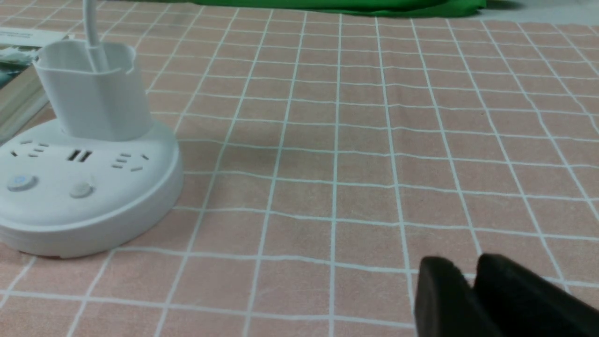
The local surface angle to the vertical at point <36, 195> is 88°.
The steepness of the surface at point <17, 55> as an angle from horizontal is 6°.
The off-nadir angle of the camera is 50°.
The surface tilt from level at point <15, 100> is 80°.
